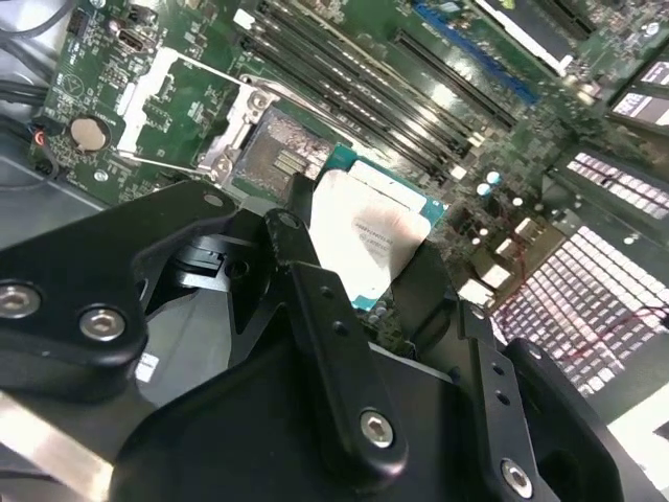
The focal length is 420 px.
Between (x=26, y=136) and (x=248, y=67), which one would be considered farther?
(x=26, y=136)

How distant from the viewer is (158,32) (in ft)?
0.756

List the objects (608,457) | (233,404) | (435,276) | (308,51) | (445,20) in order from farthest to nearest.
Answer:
(308,51) → (445,20) → (435,276) → (608,457) → (233,404)

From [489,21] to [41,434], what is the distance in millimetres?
194

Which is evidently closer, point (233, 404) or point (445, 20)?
point (233, 404)

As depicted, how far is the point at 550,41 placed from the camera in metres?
0.173

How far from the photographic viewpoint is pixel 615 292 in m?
0.207

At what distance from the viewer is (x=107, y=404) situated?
0.200 ft

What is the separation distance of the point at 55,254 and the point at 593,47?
285 millimetres

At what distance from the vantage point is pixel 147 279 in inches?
3.49

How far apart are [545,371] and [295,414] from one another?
0.241 feet

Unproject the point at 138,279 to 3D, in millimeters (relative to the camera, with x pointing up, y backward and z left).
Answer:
(-6, -83, 39)

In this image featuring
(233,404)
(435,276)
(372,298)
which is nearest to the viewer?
(233,404)

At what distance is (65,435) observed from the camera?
5.5 centimetres

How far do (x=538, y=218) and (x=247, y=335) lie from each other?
0.243m

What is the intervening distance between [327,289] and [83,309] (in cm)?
4.7

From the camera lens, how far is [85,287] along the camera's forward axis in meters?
0.067

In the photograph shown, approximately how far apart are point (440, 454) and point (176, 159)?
0.243 m

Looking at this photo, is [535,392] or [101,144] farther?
[101,144]

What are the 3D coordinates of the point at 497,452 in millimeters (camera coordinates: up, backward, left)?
(-36, -72, -29)

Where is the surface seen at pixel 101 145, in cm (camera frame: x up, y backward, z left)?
(6.3, -25.3, 14.2)

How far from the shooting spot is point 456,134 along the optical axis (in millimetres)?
256

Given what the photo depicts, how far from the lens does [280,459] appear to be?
61 millimetres
